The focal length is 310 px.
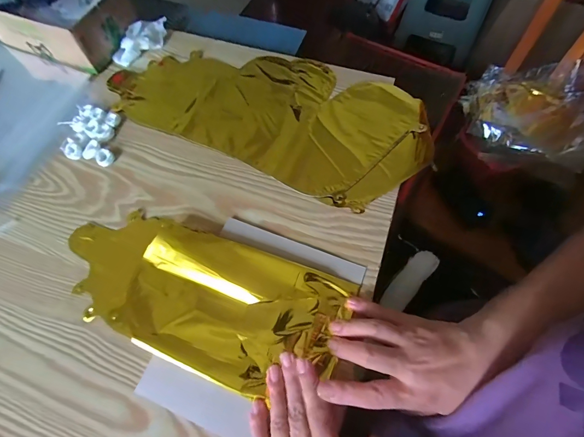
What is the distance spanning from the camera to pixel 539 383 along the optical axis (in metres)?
0.193

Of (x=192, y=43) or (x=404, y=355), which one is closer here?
(x=404, y=355)

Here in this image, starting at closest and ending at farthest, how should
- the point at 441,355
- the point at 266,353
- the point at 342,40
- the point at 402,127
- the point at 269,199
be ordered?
1. the point at 441,355
2. the point at 266,353
3. the point at 269,199
4. the point at 402,127
5. the point at 342,40

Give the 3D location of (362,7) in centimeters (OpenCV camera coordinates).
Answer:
(41.6, -124.8, 185.7)

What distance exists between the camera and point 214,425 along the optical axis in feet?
0.913

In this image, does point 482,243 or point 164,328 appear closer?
point 164,328

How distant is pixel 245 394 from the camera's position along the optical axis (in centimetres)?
28.6

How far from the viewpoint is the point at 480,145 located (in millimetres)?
704

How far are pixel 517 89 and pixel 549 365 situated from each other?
2.615ft

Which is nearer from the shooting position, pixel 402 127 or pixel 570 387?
pixel 570 387

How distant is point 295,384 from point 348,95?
375 mm

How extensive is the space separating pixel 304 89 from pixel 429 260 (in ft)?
1.160

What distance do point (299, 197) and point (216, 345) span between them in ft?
0.613

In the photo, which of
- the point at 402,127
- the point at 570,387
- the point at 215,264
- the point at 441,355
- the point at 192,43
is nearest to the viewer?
the point at 570,387

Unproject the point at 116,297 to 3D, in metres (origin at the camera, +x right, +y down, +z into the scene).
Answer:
(-0.178, 0.080, 0.318)

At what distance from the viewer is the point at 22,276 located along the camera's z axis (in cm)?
34.6

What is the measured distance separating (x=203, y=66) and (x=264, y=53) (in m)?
0.099

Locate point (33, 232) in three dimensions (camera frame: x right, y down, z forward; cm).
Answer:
(-30.4, 1.6, 36.8)

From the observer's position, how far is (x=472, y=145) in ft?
2.314

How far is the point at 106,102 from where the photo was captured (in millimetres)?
463

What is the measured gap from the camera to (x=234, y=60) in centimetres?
49.4

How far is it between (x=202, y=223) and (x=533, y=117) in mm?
795

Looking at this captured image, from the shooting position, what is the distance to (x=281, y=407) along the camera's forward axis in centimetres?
27.2
